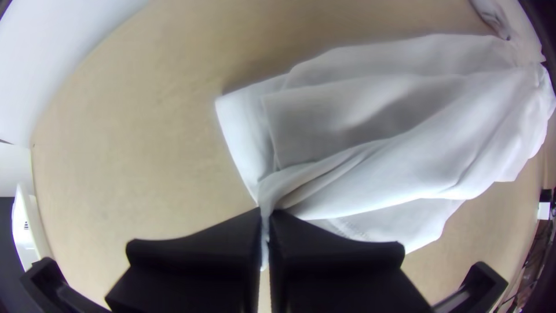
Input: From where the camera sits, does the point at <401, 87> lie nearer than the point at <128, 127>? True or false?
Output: True
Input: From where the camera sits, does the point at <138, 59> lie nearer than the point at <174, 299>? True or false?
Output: False
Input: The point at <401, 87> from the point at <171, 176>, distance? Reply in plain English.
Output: Around 17.0 cm, point to point.
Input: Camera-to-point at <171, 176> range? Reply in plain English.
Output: It's about 12.5 cm away.
